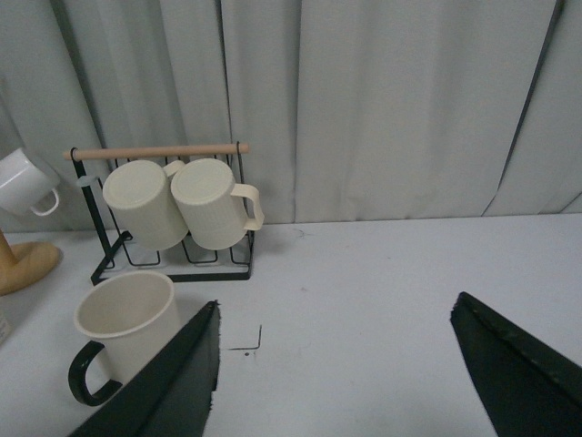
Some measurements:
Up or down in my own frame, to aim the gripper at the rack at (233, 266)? The gripper should go down.
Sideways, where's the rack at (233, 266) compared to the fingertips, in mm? Maybe 94 mm to the left.
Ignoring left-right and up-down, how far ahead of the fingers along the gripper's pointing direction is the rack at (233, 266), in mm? Something like 349 mm.
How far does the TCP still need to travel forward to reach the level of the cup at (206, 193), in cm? That'd be 29.8 cm.
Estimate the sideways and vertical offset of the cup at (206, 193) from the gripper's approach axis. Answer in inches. It's 4.1 in to the left and 4.2 in down.
